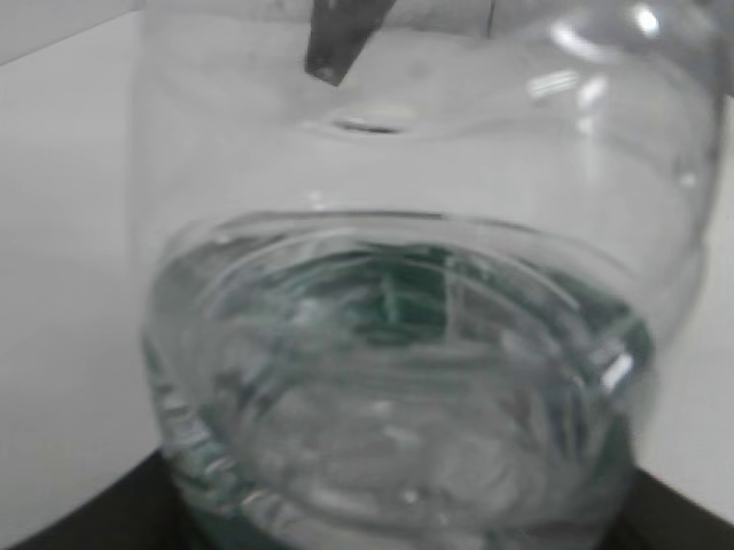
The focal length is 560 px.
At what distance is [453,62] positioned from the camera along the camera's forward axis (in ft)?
1.752

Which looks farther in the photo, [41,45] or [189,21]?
[189,21]

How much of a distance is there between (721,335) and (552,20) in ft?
1.544

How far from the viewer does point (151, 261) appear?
23.5cm

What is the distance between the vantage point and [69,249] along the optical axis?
0.241 metres

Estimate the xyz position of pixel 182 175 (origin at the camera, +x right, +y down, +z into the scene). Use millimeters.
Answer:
(-100, -43, 307)

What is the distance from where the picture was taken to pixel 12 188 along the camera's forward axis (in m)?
0.282

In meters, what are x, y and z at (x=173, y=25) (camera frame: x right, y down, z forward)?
(-0.201, -0.240, 0.592)

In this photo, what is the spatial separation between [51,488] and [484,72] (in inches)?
18.52

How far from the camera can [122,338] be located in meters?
0.196

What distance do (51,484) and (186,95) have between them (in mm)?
327

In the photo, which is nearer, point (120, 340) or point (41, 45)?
point (120, 340)

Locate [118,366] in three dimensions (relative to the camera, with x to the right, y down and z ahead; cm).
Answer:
(-8.1, 3.6, 18.5)

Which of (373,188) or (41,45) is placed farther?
(41,45)

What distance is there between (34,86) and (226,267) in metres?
0.288

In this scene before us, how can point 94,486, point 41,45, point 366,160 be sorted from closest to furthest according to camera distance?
point 94,486 < point 366,160 < point 41,45

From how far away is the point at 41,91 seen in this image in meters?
0.407

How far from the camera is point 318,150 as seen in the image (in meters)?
0.351

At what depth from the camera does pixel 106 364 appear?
0.607ft

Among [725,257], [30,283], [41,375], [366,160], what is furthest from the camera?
[366,160]

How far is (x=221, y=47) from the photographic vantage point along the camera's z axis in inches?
20.66

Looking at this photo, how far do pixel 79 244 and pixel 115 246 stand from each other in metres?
0.015

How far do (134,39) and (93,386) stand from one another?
464mm
